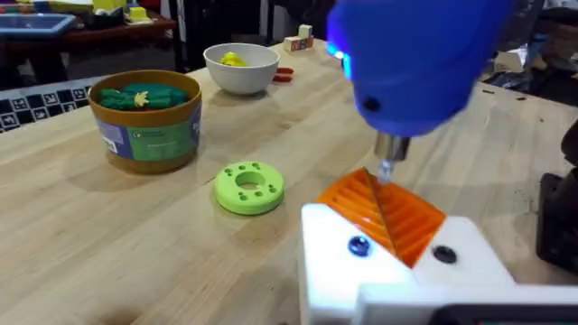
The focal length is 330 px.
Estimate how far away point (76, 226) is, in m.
0.363
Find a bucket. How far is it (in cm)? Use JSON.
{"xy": [151, 136], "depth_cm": 40.3}
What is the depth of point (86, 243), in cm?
34.6
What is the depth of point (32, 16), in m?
1.239
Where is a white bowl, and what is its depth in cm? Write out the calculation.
Position in the image: (244, 80)
Edge pixels: (209, 69), (276, 69)
Size in the image = 276 − 209 = 67 px
True size ≈ 12.9 cm
Depth = focal length × true size / size in the image = 330 × 12.9 / 67 = 63.5 cm
